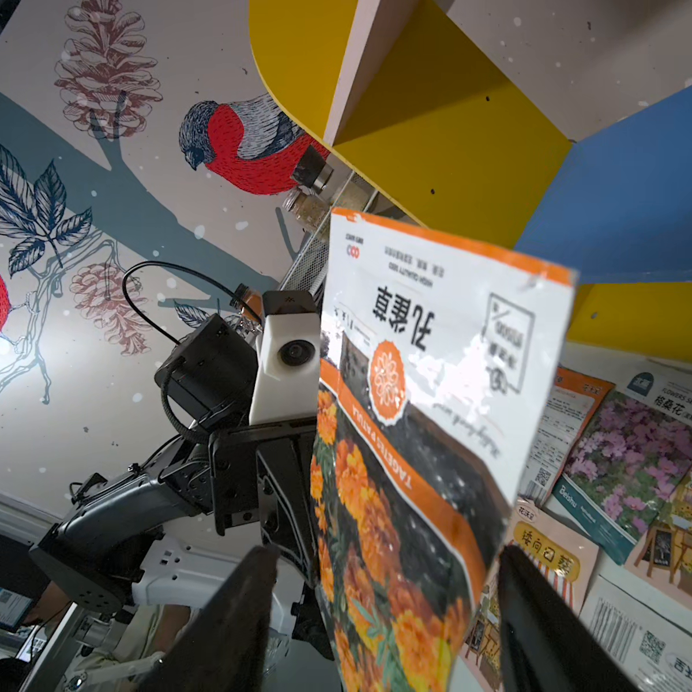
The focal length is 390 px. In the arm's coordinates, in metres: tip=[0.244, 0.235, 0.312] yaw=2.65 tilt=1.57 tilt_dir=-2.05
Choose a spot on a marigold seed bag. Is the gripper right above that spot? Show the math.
Marigold seed bag: pixel (429, 384)
Where the gripper would land: (423, 586)
Gap right in the picture ~ 0.036 m
Gap up in the picture ~ 0.016 m
Picture right, in the arm's axes = (cos(yaw), sin(yaw)) = (cos(2.65), sin(2.65)) = (-0.882, 0.472)
Picture up, in the arm's axes = (-sin(yaw), cos(yaw)) = (-0.472, -0.882)
Move = gap right * picture right + gap up * picture up = 0.036 * (-0.882, 0.472) + 0.016 * (-0.472, -0.882) = (-0.039, 0.003) m
Target = tip + move = (0.244, 0.235) + (-0.039, 0.003) = (0.205, 0.238) m
Length of the move = sqrt((-0.039)**2 + 0.003**2) = 0.039 m
Lined up (within 0.02 m)? 0.039 >= 0.02, so no
